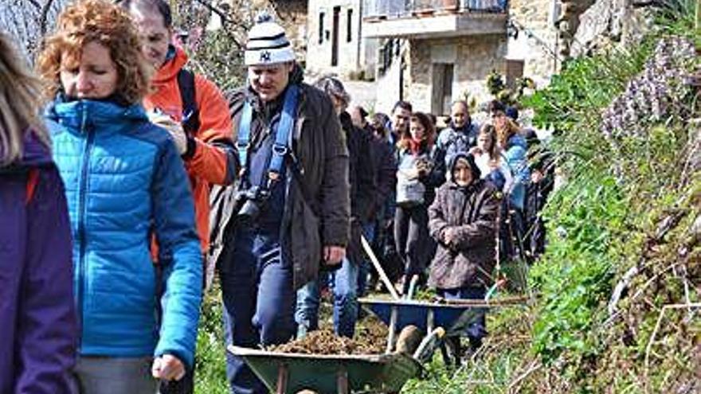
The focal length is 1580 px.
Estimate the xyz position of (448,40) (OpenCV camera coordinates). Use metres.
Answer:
(2.65, -4.27, 43.06)

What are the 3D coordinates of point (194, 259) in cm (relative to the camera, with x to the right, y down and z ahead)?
(-47, 19, 476)

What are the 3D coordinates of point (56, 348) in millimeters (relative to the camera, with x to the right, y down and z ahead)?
(-667, 343, 3592)

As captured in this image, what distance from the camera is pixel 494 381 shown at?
23.2ft

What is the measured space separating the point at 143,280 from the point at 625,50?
3528mm

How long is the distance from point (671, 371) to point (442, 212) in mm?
6244

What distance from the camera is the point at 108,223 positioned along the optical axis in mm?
4723

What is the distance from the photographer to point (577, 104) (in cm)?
758

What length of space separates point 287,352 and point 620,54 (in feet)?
6.95

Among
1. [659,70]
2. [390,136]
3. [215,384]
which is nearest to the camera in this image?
[659,70]

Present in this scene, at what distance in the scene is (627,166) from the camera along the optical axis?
21.7ft

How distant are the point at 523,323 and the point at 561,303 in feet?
3.64

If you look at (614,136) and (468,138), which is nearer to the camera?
(614,136)

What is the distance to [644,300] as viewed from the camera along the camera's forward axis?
564 centimetres

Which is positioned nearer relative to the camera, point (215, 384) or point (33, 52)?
point (215, 384)

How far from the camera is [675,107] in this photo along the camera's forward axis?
658cm

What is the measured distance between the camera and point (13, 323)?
355cm

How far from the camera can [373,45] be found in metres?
53.1

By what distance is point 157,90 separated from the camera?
20.2 ft

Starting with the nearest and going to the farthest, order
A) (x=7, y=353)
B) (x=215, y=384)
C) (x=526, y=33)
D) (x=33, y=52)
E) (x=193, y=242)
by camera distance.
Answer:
(x=7, y=353) < (x=193, y=242) < (x=215, y=384) < (x=33, y=52) < (x=526, y=33)

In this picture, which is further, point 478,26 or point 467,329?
point 478,26

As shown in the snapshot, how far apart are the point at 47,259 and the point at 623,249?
2999 mm

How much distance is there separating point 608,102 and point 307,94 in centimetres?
138
